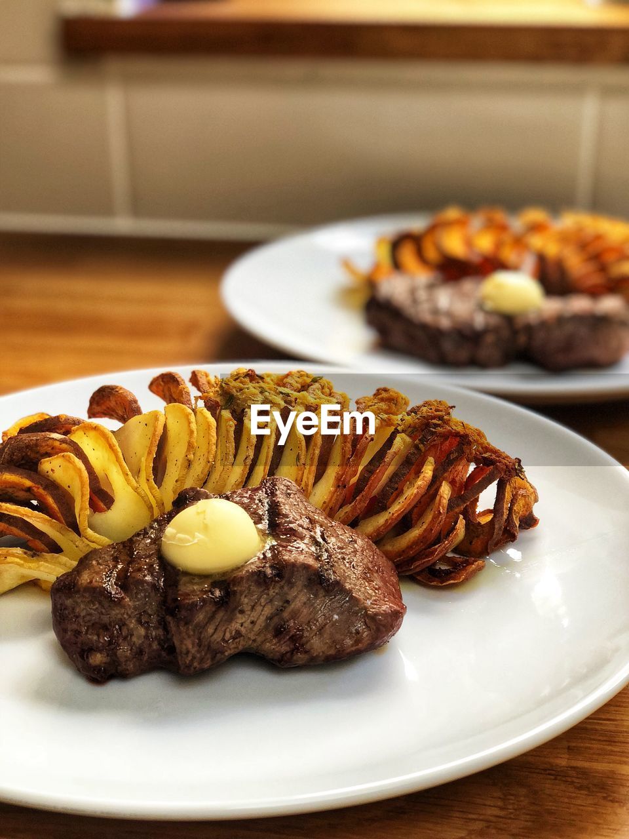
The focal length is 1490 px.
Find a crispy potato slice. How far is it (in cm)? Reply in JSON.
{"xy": [119, 482], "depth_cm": 58.3}
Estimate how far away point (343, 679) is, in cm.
53.3
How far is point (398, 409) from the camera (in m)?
0.611
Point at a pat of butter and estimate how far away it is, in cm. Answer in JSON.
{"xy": [210, 538], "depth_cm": 52.8}
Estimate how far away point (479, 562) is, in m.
0.584
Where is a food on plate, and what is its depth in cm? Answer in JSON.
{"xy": [237, 605], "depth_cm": 52.6}
